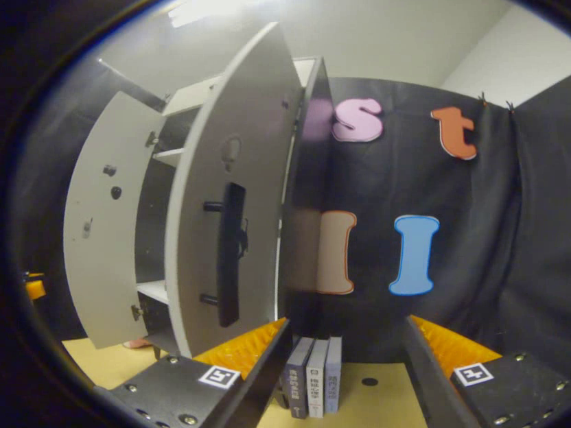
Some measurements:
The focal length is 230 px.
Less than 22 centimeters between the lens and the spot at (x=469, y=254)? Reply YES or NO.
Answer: NO
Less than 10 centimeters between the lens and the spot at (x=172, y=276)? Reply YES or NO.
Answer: NO
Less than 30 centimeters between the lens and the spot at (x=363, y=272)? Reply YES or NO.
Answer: NO
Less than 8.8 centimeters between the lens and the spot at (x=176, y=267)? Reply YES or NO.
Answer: NO
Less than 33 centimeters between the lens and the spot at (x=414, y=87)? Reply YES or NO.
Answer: NO
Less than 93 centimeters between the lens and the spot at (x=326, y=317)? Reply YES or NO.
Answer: YES
